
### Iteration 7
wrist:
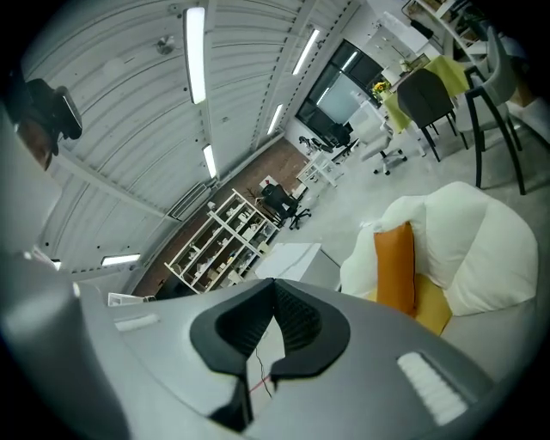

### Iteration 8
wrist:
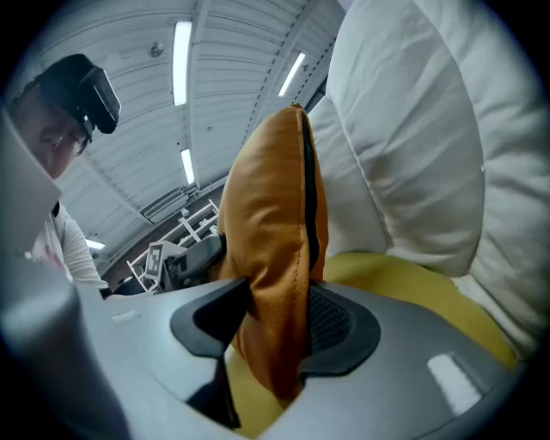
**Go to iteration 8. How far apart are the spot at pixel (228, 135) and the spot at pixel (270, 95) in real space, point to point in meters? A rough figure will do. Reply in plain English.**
It comes to 1.6 metres.

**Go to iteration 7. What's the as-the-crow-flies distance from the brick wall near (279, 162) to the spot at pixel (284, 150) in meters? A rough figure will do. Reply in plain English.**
Looks like 0.6 metres.

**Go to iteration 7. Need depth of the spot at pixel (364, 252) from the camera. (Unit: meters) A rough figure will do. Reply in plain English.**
The depth is 0.6 metres.

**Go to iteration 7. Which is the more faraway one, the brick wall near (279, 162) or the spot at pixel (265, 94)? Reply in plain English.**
The brick wall near (279, 162), by depth.

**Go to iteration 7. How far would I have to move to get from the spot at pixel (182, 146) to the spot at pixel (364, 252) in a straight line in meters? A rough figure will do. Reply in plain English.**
About 3.1 metres.

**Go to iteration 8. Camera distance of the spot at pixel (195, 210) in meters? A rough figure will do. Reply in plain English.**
It's roughly 3.9 metres from the lens.

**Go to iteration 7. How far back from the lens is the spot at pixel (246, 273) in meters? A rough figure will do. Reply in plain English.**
About 3.6 metres.

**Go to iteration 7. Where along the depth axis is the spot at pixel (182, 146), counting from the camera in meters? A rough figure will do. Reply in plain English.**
Approximately 2.0 metres.

